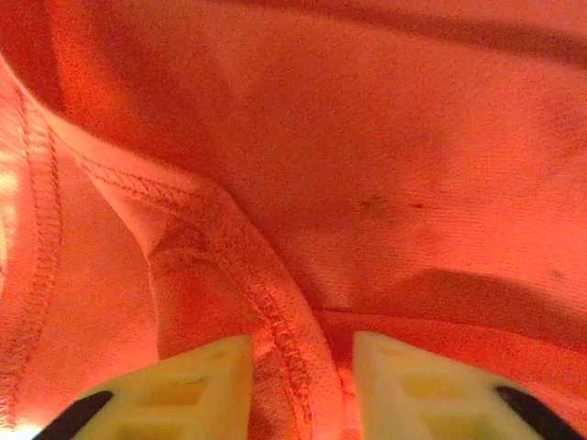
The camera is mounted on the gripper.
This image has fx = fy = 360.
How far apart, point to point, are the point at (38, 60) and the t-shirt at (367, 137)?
around 8.7 centimeters
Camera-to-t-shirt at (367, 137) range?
around 9.4 centimeters
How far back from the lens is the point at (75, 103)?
around 9.6 centimeters
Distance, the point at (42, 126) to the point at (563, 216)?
around 14.5 centimeters
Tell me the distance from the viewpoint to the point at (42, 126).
around 10.1 centimeters
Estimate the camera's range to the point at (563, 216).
around 9.3 centimeters
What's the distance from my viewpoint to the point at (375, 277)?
around 10.0 centimeters
